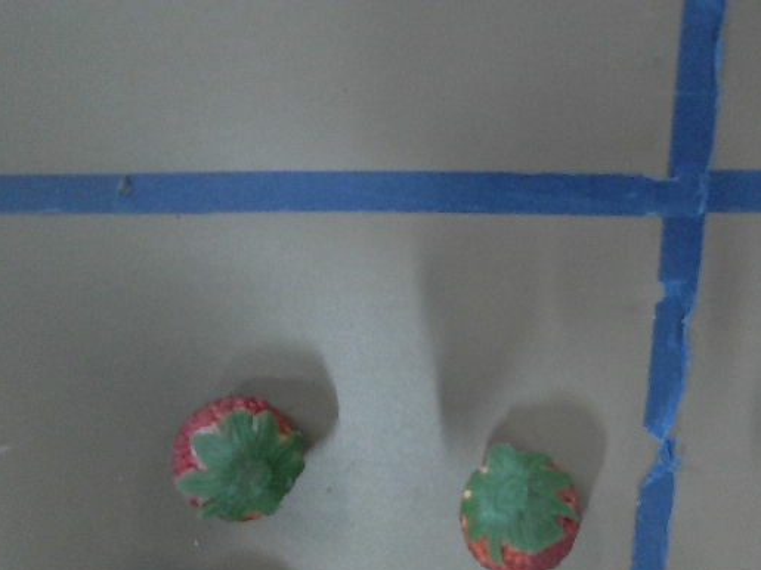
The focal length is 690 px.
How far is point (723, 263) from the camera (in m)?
0.165
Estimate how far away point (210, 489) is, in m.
0.160
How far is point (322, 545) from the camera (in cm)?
19.9
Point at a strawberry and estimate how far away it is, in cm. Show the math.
Position in the image: (519, 517)
Edge pixels: (461, 510), (578, 510)
Span in pixels = 578 - 461 = 117 px
True span ~ 2.8 cm
Depth = focal length * true span / span in pixels = 690 * 2.8 / 117 = 16.5 cm
